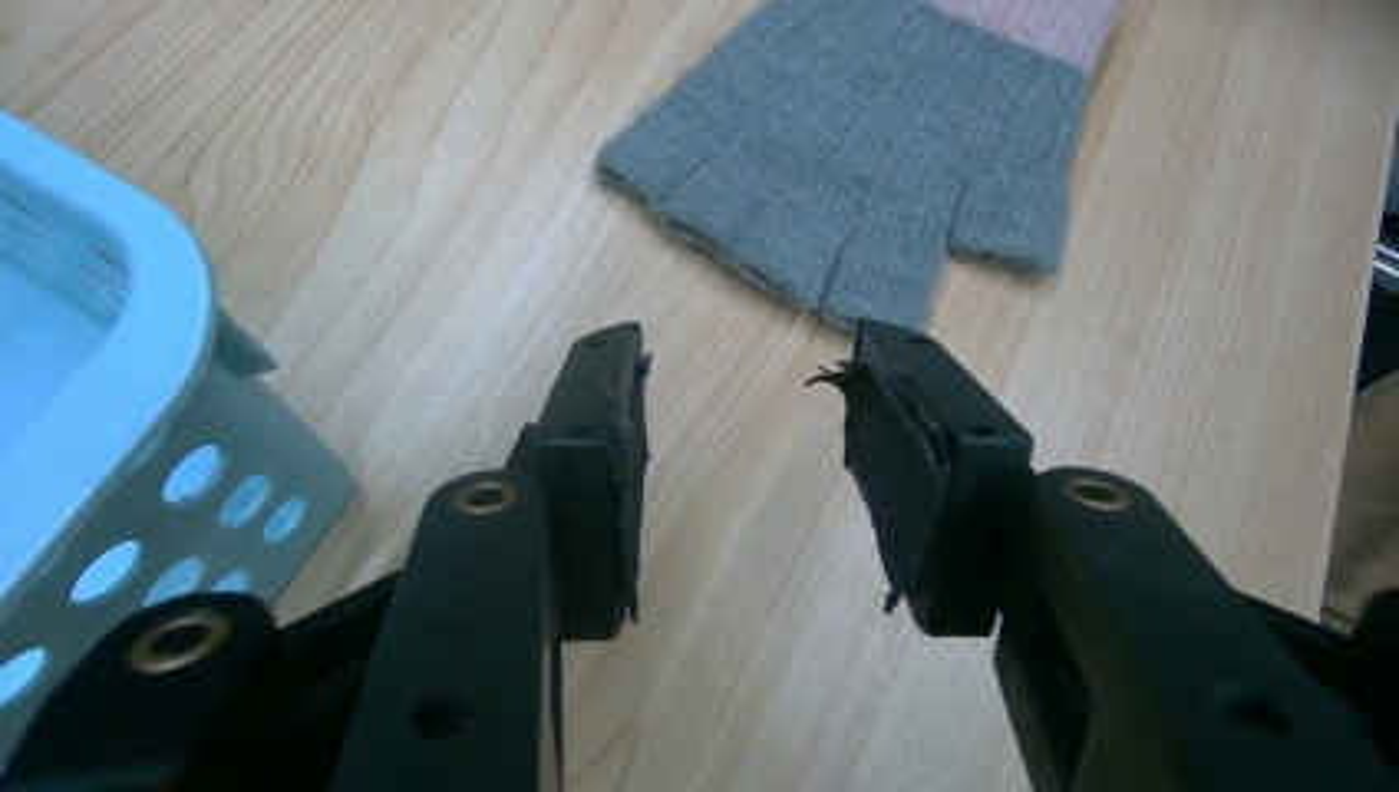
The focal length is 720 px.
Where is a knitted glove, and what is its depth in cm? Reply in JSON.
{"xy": [852, 150], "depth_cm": 19.8}
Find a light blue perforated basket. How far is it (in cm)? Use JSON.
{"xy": [176, 490], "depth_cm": 9.5}
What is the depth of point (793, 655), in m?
0.147
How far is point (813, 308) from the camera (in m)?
0.175
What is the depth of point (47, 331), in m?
0.156
